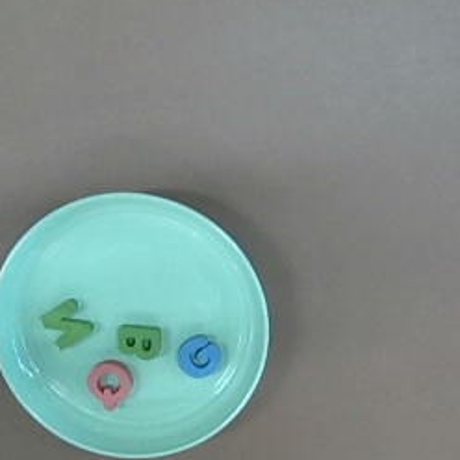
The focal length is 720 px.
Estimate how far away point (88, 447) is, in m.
0.534
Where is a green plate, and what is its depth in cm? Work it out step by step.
Location: (115, 260)
Edges: (129, 193), (129, 457)
Apparent size = 457 - 193 = 264 px
Actual size ≈ 19.7 cm
Depth = focal length · actual size / apparent size = 720 · 19.7 / 264 = 53.7 cm
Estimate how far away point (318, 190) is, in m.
0.517
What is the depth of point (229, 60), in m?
0.494
